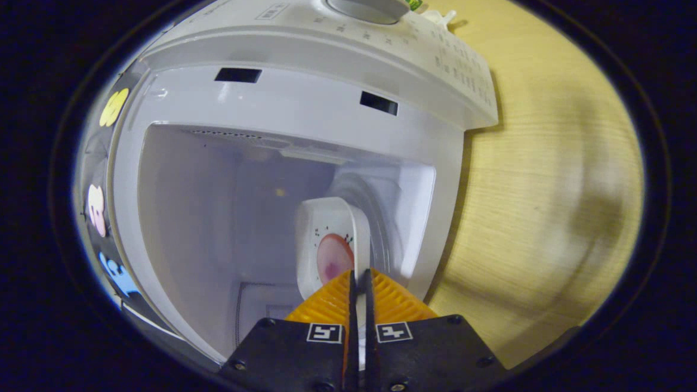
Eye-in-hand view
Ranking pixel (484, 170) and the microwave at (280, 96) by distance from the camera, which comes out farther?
Pixel (484, 170)

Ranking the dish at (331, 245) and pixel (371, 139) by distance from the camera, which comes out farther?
The dish at (331, 245)

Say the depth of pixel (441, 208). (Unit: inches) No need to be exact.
5 inches

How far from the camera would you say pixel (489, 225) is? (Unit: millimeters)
117 millimeters

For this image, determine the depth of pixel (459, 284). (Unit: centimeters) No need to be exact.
13 centimeters

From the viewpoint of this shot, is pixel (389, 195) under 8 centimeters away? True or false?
False

